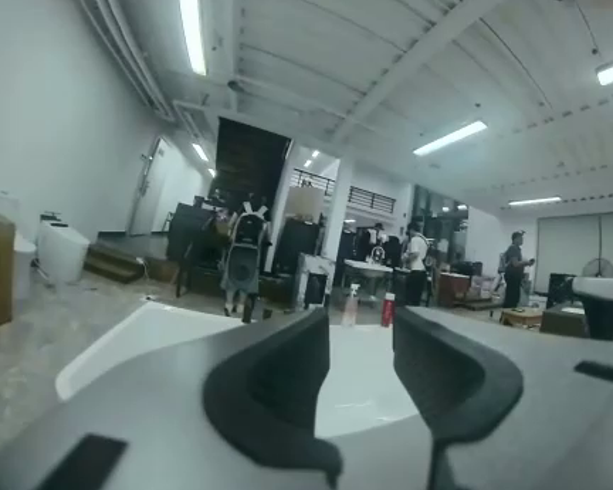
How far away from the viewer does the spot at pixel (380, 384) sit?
73.3 cm
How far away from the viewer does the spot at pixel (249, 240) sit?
238.9 cm
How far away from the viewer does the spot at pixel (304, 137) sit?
327.5 cm
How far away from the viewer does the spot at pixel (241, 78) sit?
207.8 cm
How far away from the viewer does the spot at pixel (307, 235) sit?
356.0 cm
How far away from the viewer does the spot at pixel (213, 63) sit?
204.8 cm
